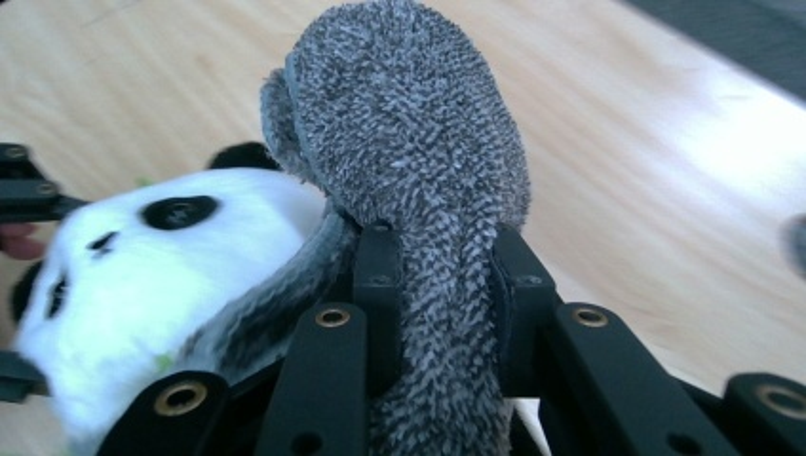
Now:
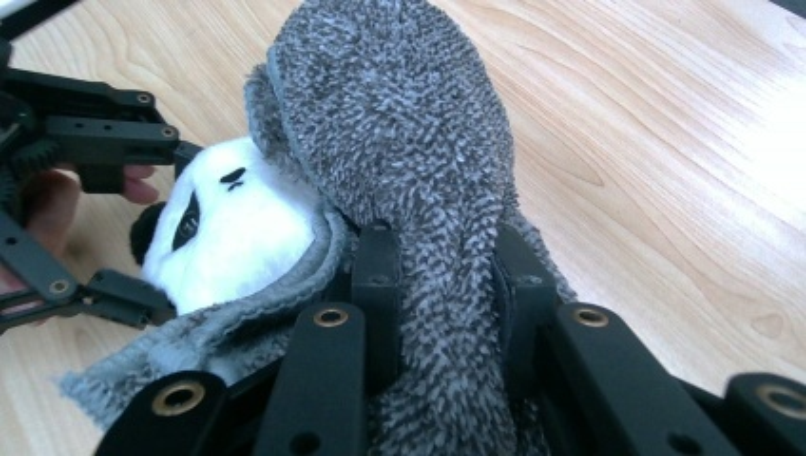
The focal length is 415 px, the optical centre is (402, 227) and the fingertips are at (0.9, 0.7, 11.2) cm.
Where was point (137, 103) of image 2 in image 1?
[7, 158]
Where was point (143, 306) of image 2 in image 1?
[17, 380]
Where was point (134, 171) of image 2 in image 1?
[11, 230]
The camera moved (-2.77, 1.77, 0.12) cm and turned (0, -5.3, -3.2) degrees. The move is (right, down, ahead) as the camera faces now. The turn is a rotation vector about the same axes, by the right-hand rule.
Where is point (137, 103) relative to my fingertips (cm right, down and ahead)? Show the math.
In image 1: (7, 158)
Lens distortion: small
Corrected for the turn = (7, 158) rotated by (0, 5.3, 3.2) degrees = (78, 144)
Parallax in x = 78 - 137 = -59 px
Pixels from centre = 78 - 402 = -324 px
Depth = (focal length * move right - pixels from centre * move ahead) / parallax = (415 * (-2.77) - (-324) * 0.12) / (-59) = (-1149.55 - (-38.88)) / (-59) = -1110.67 / (-59) = 18.8 cm
Right of the camera = (x - centre x) * depth / focal length = (137 - 402) * 18.8 / 415 = -12.0 cm
Down from the camera = (y - centre y) * depth / focal length = (103 - 227) * 18.8 / 415 = -5.6 cm
From the fingertips = (right, down, depth) - fingertips = (-12.0, -5.6, 18.8) - (0.9, 0.7, 11.2) = (-12.9, -6.3, 7.6) cm
Is that point where the fingertips would close? no
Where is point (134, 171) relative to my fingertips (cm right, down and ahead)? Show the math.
In image 1: (11, 230)
Lens distortion: small
Corrected for the turn = (11, 230) rotated by (0, 5.3, 3.2) degrees = (78, 211)
Parallax in x = 78 - 134 = -56 px
Pixels from centre = 78 - 402 = -324 px
Depth = (focal length * move right - pixels from centre * move ahead) / parallax = (415 * (-2.77) - (-324) * 0.12) / (-56) = (-1149.55 - (-38.88)) / (-56) = -1110.67 / (-56) = 19.8 cm
Right of the camera = (x - centre x) * depth / focal length = (134 - 402) * 19.8 / 415 = -12.8 cm
Down from the camera = (y - centre y) * depth / focal length = (171 - 227) * 19.8 / 415 = -2.7 cm
From the fingertips = (right, down, depth) - fingertips = (-12.8, -2.7, 19.8) - (0.9, 0.7, 11.2) = (-13.7, -3.4, 8.6) cm
Is that point where the fingertips would close? no
